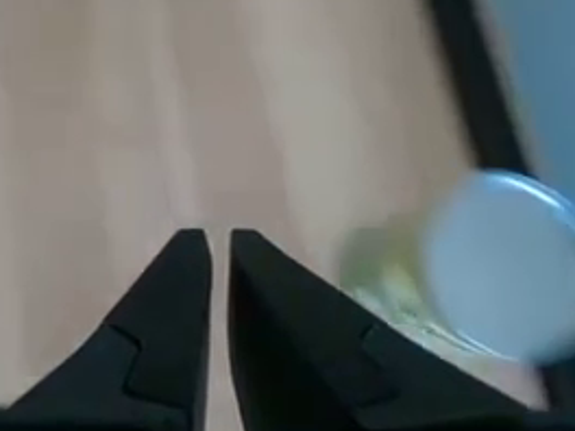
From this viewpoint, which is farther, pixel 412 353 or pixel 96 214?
pixel 96 214

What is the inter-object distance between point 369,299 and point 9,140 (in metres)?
0.19

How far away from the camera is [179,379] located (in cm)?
6.5

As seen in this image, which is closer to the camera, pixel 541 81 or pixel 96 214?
pixel 96 214

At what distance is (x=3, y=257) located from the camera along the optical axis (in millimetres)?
327

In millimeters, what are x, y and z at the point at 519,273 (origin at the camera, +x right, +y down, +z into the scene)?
(83, 20, 285)

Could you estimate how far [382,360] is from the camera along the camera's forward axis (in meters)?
0.07

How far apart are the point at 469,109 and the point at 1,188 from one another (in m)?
0.25

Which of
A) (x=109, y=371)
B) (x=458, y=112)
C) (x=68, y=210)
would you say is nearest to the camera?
(x=109, y=371)

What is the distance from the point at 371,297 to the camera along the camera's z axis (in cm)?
33.0

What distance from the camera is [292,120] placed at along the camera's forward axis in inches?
14.87

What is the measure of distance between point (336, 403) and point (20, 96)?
321mm

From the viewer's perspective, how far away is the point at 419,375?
6.9 cm

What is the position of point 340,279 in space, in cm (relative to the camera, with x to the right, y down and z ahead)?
(2.4, 3.1, 36.6)

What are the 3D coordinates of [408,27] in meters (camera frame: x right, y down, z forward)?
(0.065, -0.105, 0.405)

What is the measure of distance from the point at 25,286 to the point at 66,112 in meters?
0.09

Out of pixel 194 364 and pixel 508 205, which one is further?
pixel 508 205

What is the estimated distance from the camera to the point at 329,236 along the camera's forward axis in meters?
0.37

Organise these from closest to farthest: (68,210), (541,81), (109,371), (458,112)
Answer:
(109,371)
(68,210)
(458,112)
(541,81)

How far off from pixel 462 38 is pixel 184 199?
17.6 cm

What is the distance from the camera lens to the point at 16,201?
1.093ft

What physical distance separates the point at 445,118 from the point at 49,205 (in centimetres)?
21.5

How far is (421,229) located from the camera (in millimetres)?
284
